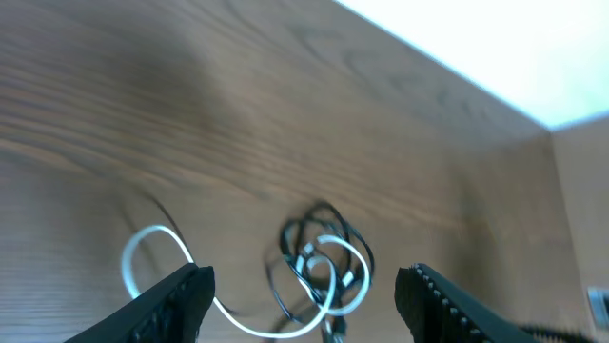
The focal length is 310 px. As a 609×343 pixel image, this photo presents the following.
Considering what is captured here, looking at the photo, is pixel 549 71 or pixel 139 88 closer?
pixel 139 88

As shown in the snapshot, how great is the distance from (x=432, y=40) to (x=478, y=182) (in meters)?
0.295

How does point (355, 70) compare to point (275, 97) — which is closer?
point (275, 97)

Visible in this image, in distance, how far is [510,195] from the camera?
2.265ft

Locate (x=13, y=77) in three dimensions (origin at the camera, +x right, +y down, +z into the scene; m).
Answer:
(-0.243, -0.078, 0.254)

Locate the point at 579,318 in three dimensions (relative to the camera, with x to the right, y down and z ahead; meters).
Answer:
(0.662, 0.357, 0.746)

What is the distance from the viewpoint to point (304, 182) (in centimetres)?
39.1

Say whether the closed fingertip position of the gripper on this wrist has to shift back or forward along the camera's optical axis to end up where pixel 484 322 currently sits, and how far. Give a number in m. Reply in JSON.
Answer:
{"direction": "back", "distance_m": 0.033}

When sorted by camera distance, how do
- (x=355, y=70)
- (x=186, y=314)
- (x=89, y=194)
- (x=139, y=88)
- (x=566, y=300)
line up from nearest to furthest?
(x=186, y=314), (x=89, y=194), (x=139, y=88), (x=355, y=70), (x=566, y=300)

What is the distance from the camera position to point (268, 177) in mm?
364

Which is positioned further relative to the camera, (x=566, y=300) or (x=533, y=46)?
(x=566, y=300)

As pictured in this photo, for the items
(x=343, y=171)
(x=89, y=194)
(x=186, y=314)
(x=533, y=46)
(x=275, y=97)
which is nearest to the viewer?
(x=186, y=314)

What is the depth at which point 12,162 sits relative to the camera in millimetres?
242

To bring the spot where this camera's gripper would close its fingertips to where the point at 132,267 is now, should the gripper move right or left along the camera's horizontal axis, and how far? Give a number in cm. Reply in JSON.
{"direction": "left", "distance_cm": 15.3}

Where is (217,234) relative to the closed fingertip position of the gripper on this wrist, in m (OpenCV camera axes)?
(-0.091, 0.031, 0.222)

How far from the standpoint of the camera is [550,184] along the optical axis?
838 millimetres

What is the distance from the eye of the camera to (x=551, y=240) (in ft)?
2.490

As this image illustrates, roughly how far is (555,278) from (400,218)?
54.3 cm

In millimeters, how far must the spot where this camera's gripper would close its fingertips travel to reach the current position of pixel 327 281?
300

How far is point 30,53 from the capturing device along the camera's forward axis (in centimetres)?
26.4

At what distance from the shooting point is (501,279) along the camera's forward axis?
1.955 ft

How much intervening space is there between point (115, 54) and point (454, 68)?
63.3cm

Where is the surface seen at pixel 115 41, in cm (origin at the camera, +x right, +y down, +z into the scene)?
(-19.0, -12.9, 30.3)

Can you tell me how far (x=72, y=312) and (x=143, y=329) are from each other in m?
0.251

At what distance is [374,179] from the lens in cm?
46.1

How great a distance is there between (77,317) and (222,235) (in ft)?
0.432

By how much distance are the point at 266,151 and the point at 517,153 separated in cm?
69.1
